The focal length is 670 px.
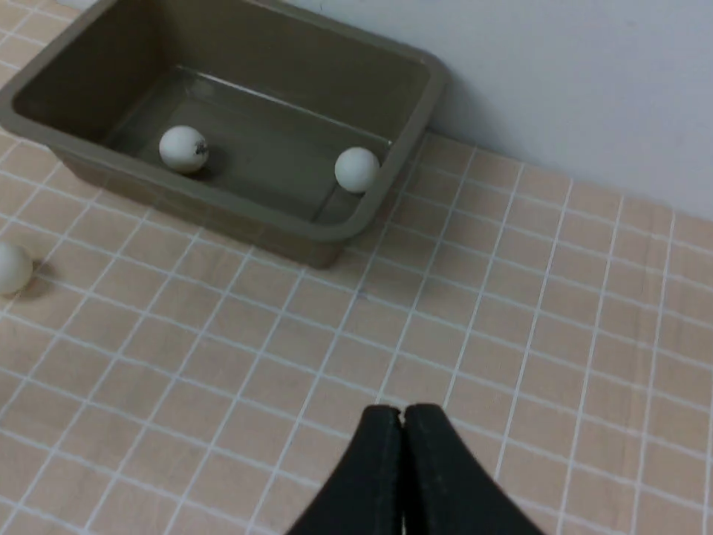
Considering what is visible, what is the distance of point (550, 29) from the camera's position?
1.726 feet

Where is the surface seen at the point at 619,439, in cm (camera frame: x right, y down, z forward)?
(19.1, 12.5, 48.1)

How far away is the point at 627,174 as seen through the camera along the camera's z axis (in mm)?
606

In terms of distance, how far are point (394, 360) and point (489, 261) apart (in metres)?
0.13

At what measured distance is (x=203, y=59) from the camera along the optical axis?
0.67 metres

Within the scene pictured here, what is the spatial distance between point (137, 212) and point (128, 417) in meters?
0.18

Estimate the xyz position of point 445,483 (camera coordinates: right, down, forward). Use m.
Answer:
(0.012, 0.028, 0.087)

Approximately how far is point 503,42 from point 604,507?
36.4 cm

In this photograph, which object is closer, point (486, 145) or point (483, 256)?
point (483, 256)

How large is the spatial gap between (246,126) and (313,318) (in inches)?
8.51

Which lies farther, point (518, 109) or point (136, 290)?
point (518, 109)

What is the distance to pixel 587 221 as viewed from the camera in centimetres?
59.8

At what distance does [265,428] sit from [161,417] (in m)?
0.07

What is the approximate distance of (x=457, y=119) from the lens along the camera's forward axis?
0.64 metres

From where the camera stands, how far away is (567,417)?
48.9 centimetres

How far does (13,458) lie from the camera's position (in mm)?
454

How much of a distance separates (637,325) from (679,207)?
14.3 cm

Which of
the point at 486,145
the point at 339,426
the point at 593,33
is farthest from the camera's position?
the point at 486,145

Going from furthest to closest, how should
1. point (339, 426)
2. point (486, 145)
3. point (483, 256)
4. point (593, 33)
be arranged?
point (486, 145) → point (483, 256) → point (593, 33) → point (339, 426)

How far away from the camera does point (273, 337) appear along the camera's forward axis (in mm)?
515

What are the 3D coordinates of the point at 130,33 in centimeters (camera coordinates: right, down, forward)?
(-20.2, -20.9, 61.8)

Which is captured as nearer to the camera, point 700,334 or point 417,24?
point 700,334

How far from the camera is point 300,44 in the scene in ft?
2.00
